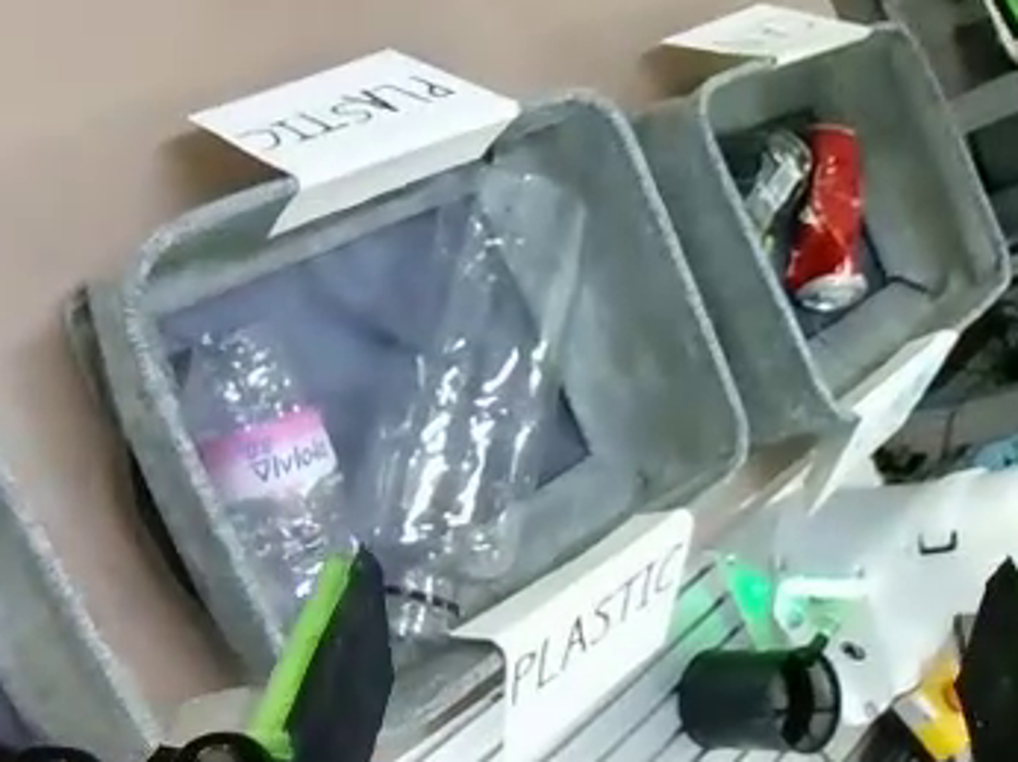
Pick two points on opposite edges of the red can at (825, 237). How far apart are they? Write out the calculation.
Physical span ≈ 13.7 cm
Edge pixels: (825, 125), (825, 310)
Span in pixels = 310 − 125 = 185 px
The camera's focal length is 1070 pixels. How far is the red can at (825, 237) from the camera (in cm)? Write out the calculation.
Distance = focal length × physical span ÷ span in pixels = 1070 × 13.7 ÷ 185 = 79.2 cm
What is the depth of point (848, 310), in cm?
79.2
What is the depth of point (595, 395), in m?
0.608
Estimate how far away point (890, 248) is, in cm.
83.2
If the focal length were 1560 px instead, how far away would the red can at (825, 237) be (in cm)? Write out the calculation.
Distance = focal length × physical span ÷ span in pixels = 1560 × 13.7 ÷ 185 = 115.5 cm
